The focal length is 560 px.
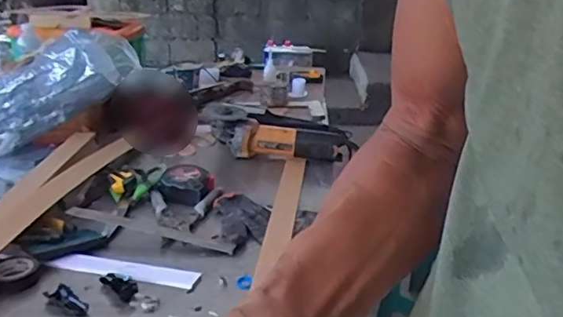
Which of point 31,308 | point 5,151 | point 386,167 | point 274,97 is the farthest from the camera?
point 274,97

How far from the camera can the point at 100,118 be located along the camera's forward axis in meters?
1.182

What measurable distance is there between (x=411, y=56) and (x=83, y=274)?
0.544m

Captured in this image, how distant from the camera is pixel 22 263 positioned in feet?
2.387

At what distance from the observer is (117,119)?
123.8 cm

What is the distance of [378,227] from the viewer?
0.347 metres

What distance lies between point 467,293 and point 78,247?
61.5cm

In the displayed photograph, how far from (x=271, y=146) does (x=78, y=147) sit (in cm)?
36.3

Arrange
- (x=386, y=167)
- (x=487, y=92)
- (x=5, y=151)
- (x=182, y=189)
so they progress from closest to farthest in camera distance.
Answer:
(x=487, y=92), (x=386, y=167), (x=182, y=189), (x=5, y=151)

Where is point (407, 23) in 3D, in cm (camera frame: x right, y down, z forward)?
(7.9, -8.5, 34.4)

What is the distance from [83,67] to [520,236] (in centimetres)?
95.9

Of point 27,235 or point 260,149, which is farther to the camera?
point 260,149

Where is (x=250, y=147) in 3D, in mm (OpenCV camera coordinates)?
(-61, -22, 1125)

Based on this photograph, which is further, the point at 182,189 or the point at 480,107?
the point at 182,189

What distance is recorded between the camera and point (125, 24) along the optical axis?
1469mm

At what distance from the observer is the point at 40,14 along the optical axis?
137.7 cm

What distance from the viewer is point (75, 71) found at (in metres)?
1.039

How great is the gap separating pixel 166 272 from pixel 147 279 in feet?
0.088

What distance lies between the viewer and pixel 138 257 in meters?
0.767

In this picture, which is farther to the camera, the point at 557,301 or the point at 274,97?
the point at 274,97

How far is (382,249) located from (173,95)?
1.173 meters

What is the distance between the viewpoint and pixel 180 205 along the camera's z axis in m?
0.916

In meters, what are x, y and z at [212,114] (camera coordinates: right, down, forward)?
(-0.138, -0.087, 1.119)
